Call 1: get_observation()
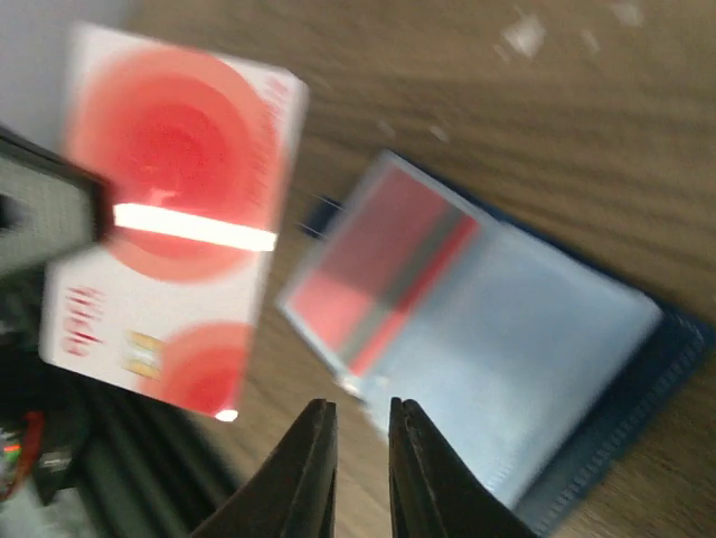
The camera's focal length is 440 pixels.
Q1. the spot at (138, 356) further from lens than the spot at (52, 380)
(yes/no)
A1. No.

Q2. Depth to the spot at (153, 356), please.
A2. 11.1 centimeters.

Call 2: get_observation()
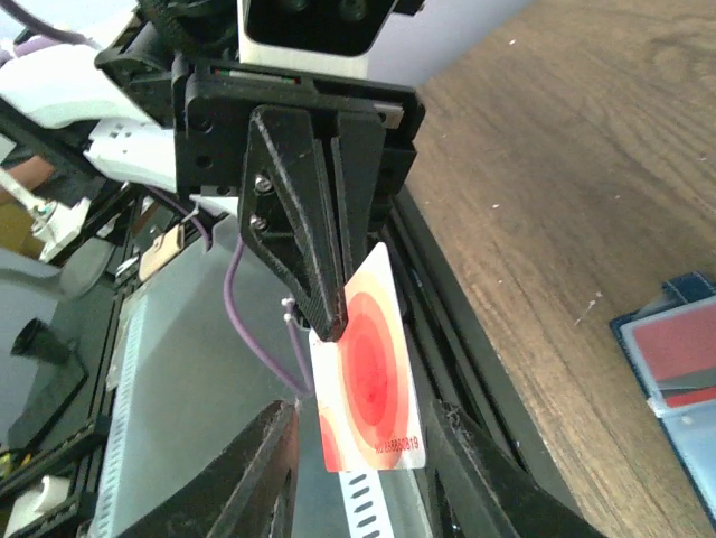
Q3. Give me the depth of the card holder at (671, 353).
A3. 28.0 centimeters.

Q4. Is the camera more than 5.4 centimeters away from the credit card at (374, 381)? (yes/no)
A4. Yes.

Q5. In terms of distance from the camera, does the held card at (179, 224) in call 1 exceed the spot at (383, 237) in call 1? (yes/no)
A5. No.

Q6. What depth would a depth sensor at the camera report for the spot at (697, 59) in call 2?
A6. 38.9 centimeters.

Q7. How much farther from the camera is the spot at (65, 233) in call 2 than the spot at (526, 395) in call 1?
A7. 100.9 centimeters.

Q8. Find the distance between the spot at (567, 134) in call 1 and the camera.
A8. 18.2 centimeters.

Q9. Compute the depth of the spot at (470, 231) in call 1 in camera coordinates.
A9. 18.1 centimeters.

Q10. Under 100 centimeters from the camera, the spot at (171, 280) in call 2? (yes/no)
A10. Yes.

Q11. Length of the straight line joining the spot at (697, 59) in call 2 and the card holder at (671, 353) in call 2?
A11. 28.5 centimeters.

